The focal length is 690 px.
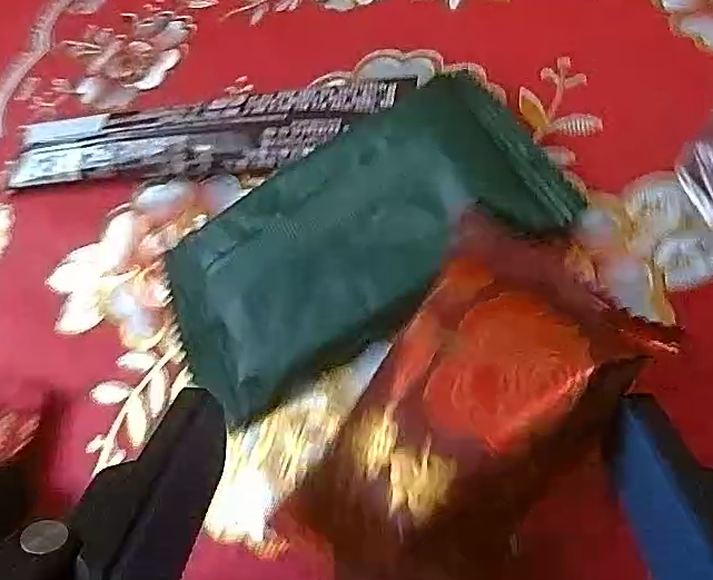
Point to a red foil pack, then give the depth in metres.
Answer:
(479, 435), 0.103 metres

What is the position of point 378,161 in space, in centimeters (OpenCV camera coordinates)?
(0.5, -2.9, 15.4)

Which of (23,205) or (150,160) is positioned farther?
(23,205)

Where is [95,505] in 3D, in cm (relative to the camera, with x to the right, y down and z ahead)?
(-3.5, 2.9, 8.4)

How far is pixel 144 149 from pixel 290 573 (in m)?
0.12

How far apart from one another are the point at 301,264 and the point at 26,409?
0.09 meters

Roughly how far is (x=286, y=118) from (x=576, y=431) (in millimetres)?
112

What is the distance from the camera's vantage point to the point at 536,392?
0.337 feet

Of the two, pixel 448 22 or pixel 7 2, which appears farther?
pixel 7 2

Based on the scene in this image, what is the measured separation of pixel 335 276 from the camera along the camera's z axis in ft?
0.49

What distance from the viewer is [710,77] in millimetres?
145

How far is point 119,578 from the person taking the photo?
73 millimetres

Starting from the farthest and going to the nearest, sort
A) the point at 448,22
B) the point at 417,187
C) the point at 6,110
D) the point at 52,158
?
the point at 6,110, the point at 52,158, the point at 448,22, the point at 417,187

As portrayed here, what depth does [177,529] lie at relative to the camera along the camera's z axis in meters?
0.09

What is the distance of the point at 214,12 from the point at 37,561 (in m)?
0.20

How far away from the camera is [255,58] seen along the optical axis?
204 millimetres

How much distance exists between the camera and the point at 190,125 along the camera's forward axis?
18.7 cm

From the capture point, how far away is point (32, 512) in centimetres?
16.4
